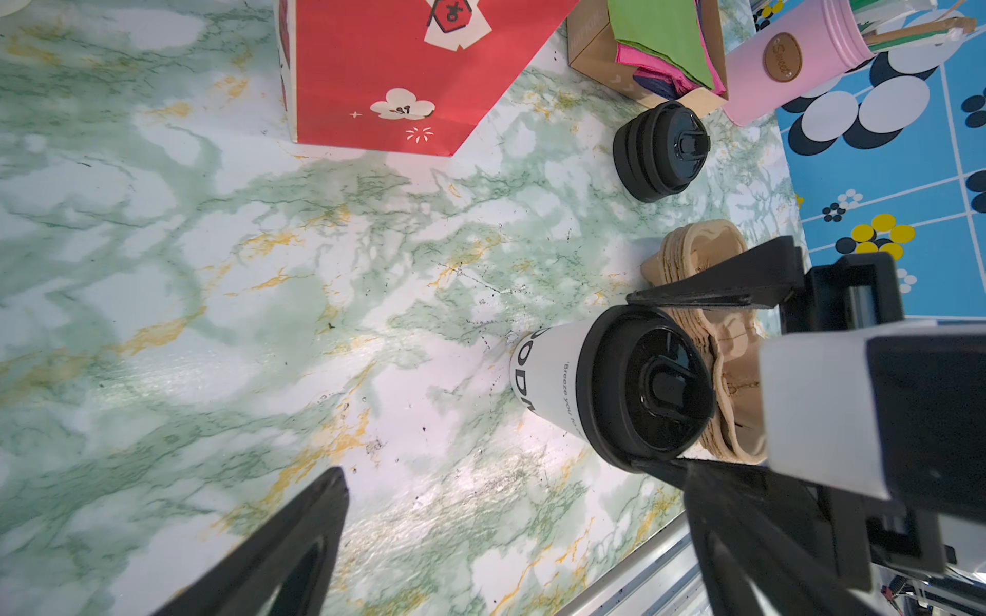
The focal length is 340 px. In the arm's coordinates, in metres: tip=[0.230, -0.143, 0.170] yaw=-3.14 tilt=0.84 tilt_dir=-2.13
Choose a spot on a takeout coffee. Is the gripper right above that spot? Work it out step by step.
Takeout coffee: pixel (550, 373)
Where the gripper would land: (386, 416)
Offset right in the image ≈ 0.076 m
Offset up in the image ≈ 0.026 m
Image right, in the arm's axes = (cos(yaw), sin(yaw)) = (cos(-3.14), sin(-3.14)) = (-1.000, -0.002)
Image up, in the arm's axes = (-sin(yaw), cos(yaw)) = (0.002, -1.000)
Move = offset right * image right + offset up * image up = 0.076 * (-1.000, -0.002) + 0.026 * (0.002, -1.000) = (-0.076, -0.026) m
Target = tip + move = (0.230, -0.143) + (-0.076, -0.026) = (0.154, -0.169) m
Length of the move = sqrt((-0.076)^2 + (-0.026)^2) = 0.080 m
Lined up (within 0.02 m)? 0.080 >= 0.02, so no
